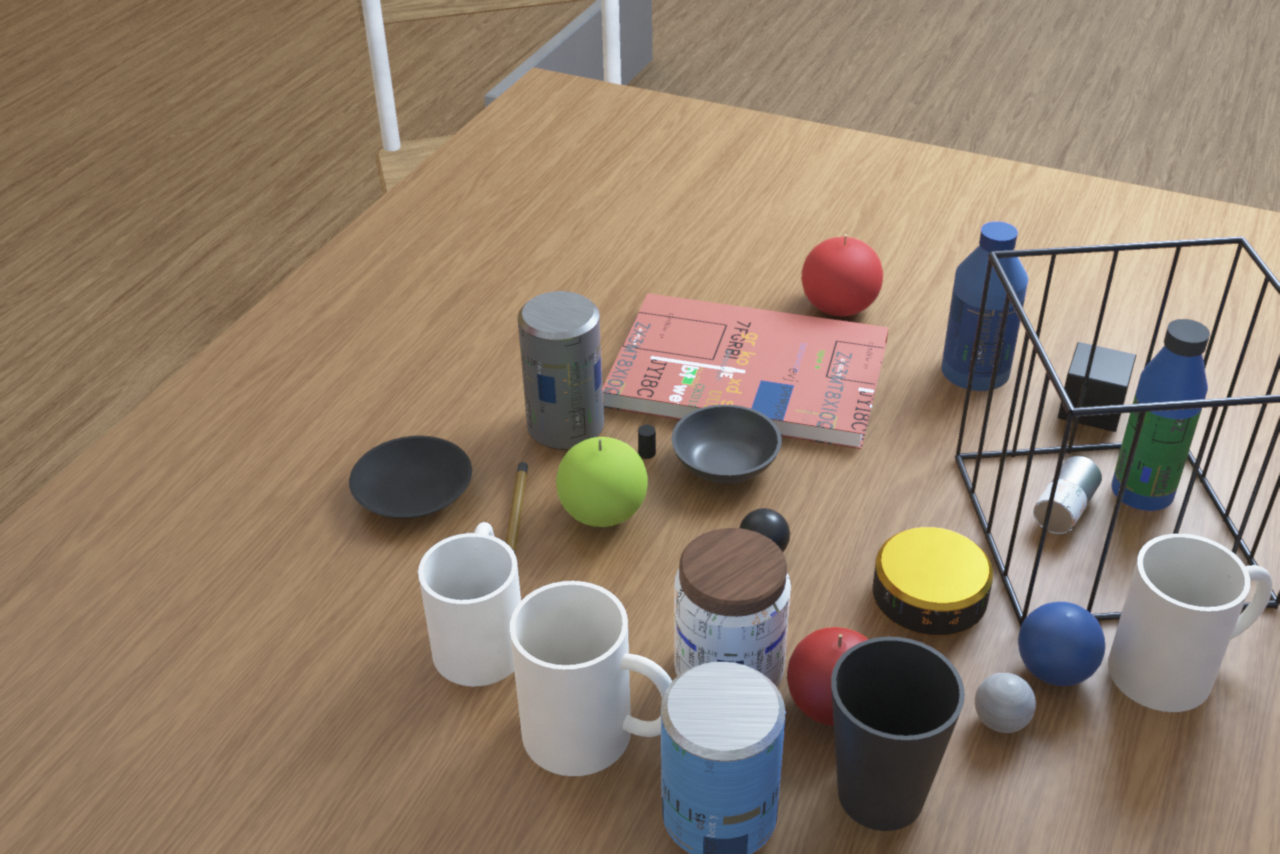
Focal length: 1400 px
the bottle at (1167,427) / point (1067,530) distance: 4 inches
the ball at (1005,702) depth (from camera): 36 inches
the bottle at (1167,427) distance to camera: 42 inches
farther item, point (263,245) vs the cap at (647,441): point (263,245)
